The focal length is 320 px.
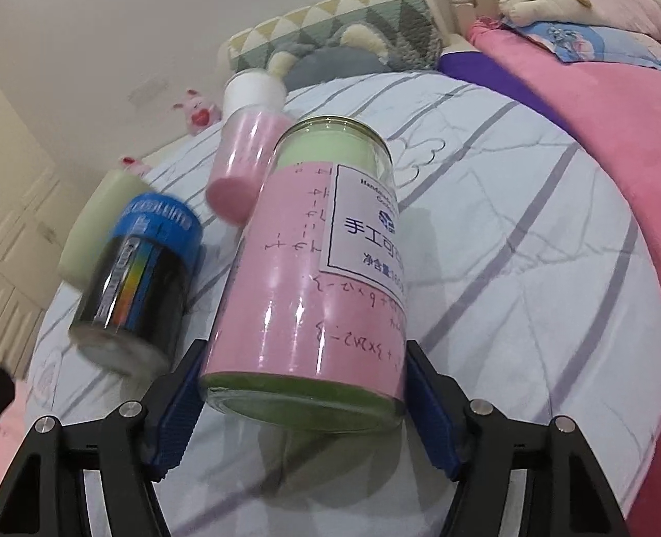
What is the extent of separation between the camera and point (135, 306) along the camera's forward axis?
14.0 cm

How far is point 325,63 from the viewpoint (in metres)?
0.709

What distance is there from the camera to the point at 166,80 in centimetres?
105.0

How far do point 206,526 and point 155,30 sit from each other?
143.8 centimetres

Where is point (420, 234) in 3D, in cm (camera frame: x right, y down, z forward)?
(4.8, -1.7, 16.2)

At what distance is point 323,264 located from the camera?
0.090 meters

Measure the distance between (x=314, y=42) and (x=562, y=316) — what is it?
97.8 cm

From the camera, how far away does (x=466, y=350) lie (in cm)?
11.7

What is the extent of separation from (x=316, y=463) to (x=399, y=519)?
40mm

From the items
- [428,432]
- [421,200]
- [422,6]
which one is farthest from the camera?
[422,6]

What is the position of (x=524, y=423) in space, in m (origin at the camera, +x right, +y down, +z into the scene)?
(0.054, 0.042, 0.068)

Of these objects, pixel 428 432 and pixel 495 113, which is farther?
pixel 495 113

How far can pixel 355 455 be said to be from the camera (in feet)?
0.346

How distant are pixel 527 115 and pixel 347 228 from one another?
0.214 m

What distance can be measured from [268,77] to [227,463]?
13.24 inches

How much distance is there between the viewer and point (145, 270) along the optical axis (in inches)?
6.06

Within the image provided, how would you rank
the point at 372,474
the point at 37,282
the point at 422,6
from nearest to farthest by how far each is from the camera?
the point at 372,474, the point at 422,6, the point at 37,282

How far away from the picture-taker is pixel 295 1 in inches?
31.69

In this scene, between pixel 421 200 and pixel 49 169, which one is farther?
pixel 49 169

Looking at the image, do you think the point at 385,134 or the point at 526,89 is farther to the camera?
the point at 526,89

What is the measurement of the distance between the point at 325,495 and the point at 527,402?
0.083 metres

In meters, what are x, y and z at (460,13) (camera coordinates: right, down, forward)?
(0.460, -0.841, 0.742)

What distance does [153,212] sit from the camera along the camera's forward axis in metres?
0.177
